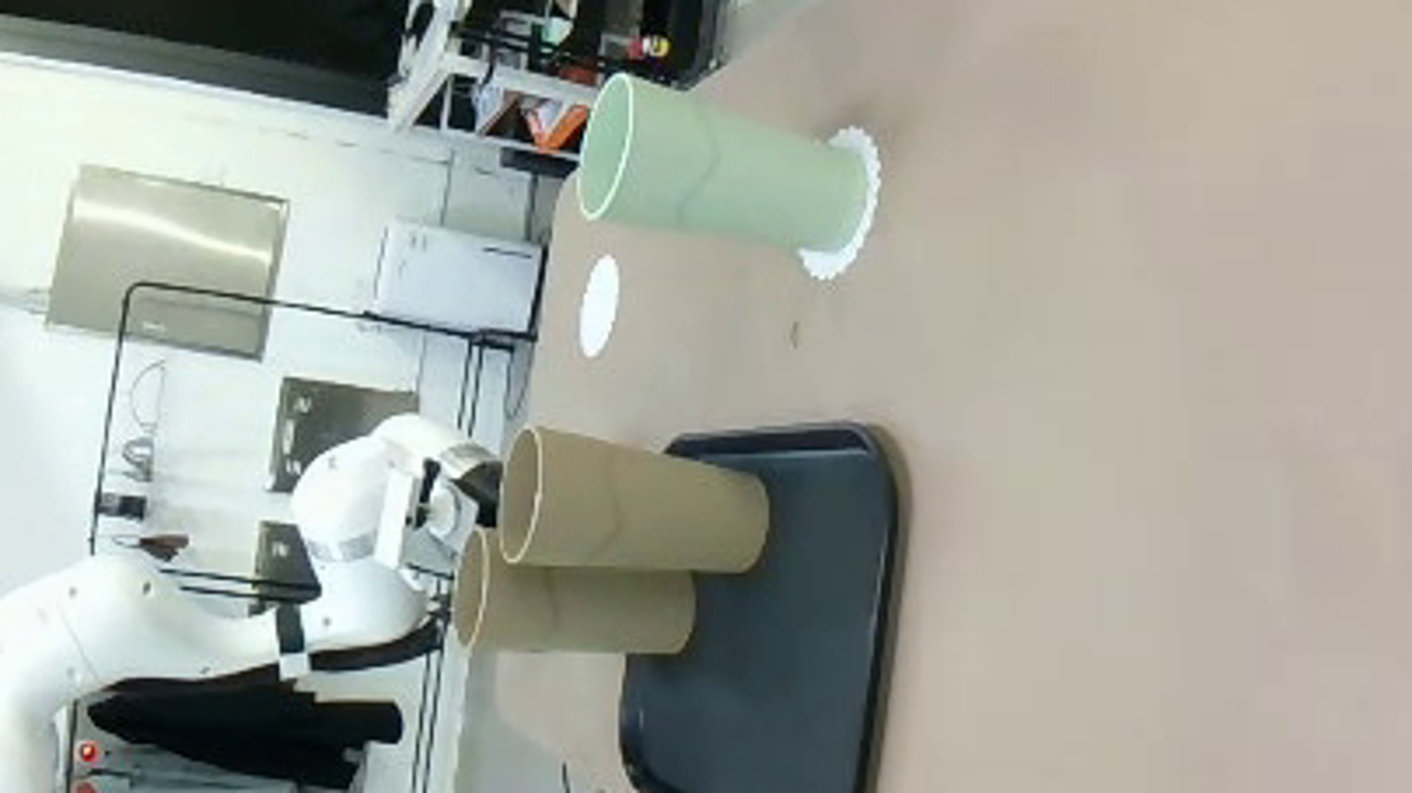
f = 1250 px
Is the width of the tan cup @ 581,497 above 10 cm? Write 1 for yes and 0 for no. 0
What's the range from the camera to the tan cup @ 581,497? 74.0 cm.
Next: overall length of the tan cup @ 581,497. 16.8 cm.
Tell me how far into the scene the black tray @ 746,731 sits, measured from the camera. 78.6 cm.
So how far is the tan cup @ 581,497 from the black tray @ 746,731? 18.7 cm.
